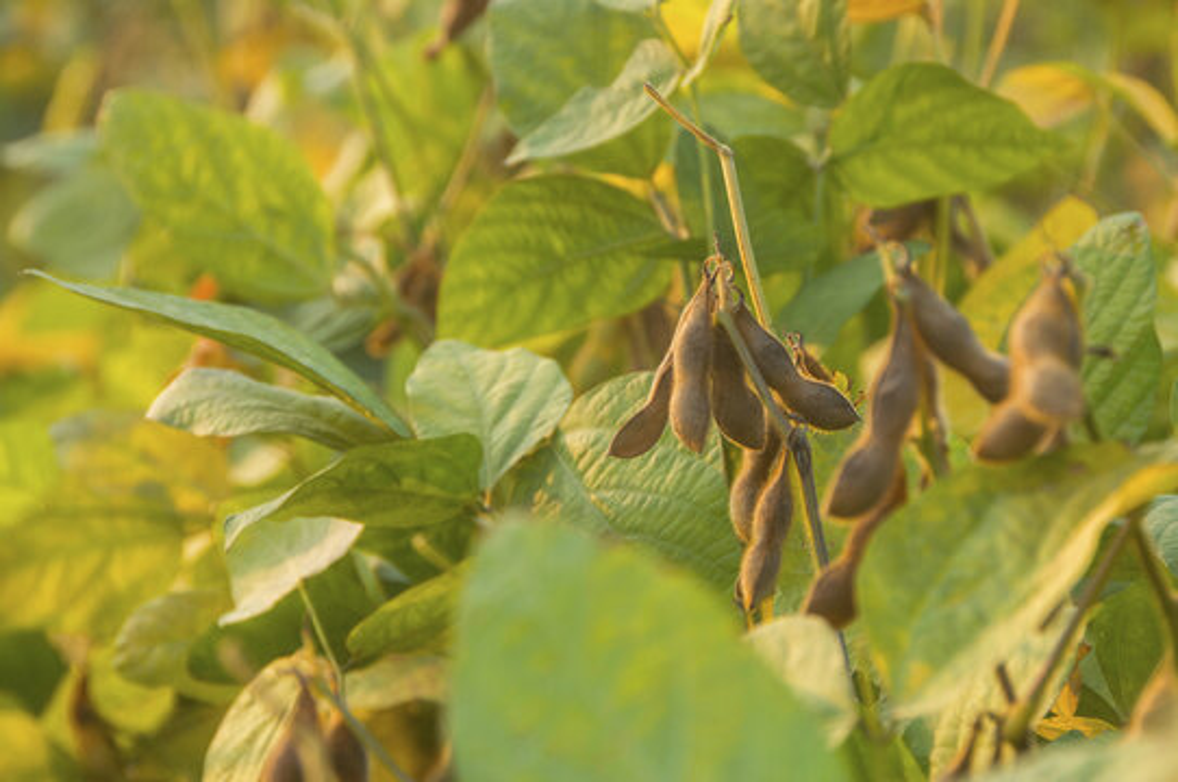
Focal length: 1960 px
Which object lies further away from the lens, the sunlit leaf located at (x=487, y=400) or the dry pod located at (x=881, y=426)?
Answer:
the sunlit leaf
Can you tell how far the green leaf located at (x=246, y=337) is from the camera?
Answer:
about 18.6 inches
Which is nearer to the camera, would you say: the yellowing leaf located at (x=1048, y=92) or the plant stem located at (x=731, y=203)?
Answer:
the plant stem
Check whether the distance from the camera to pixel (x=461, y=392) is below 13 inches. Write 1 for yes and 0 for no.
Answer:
0
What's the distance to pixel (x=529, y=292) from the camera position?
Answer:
about 22.7 inches
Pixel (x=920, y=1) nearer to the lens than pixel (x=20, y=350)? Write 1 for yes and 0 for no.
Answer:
1
